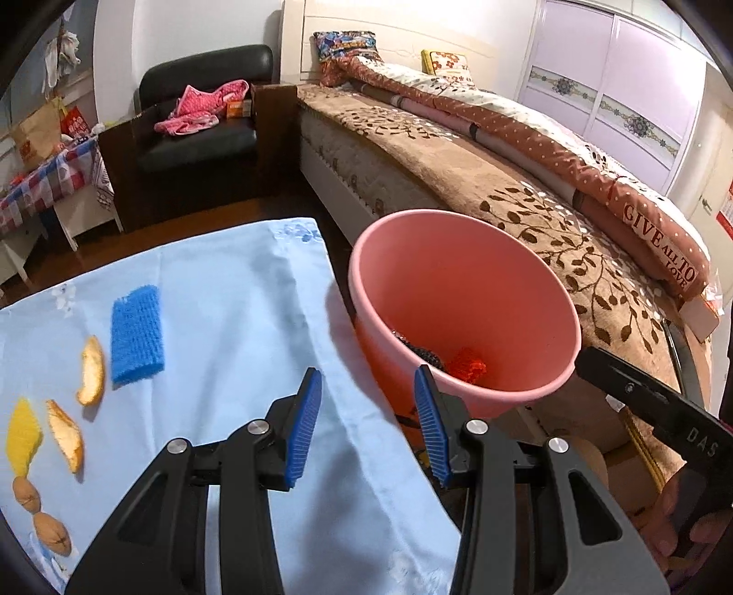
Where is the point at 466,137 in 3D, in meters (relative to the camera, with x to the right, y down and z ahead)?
(0.263, -0.439, 0.627)

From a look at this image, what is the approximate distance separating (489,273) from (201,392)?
0.316 m

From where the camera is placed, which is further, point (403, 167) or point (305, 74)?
point (305, 74)

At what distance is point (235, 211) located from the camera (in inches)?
44.13

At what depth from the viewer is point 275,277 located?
238 millimetres

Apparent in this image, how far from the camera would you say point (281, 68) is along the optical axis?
3.801ft

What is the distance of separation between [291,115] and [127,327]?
3.758ft

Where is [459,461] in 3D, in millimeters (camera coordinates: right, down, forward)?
(25, 44, 66)

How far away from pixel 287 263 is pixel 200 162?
1078mm

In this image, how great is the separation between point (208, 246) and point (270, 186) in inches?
42.39

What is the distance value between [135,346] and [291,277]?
0.149 m

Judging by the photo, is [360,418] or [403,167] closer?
[360,418]

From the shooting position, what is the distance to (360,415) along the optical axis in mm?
168

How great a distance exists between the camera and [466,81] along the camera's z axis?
1446 millimetres

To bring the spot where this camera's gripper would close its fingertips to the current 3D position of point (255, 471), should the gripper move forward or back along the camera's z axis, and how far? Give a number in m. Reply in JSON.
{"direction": "back", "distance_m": 0.072}

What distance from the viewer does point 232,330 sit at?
0.669 ft

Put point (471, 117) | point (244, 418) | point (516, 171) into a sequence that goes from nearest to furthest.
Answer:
point (244, 418), point (516, 171), point (471, 117)

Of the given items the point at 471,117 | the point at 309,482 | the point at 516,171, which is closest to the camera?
the point at 309,482

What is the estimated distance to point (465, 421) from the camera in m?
0.079

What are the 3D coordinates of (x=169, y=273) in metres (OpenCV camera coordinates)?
(-0.192, -0.028, 0.224)

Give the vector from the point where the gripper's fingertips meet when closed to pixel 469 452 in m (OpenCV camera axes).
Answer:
(0.030, 0.009, -0.061)

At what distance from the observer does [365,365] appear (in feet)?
0.669

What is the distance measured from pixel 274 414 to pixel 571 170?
0.581 meters

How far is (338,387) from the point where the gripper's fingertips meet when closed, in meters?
0.055

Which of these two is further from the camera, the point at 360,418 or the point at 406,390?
the point at 406,390

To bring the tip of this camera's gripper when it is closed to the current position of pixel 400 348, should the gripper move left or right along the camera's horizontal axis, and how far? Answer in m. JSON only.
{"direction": "right", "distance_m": 0.020}

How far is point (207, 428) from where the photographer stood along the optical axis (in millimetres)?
151
